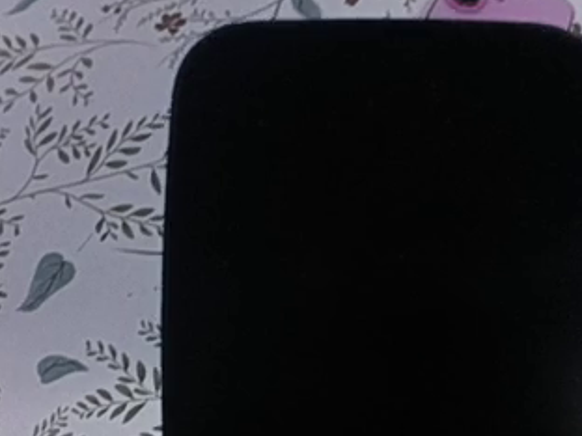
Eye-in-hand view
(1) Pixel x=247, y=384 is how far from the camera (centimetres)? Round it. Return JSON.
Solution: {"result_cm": 9}
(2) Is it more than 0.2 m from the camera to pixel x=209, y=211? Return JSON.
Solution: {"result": false}
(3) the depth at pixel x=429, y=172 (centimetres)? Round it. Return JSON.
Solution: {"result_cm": 9}
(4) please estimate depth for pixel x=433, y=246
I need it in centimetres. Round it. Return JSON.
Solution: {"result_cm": 9}
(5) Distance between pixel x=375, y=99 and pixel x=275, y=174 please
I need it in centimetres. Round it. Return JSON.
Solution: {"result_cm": 2}
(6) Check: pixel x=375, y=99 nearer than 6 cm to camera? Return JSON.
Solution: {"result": false}
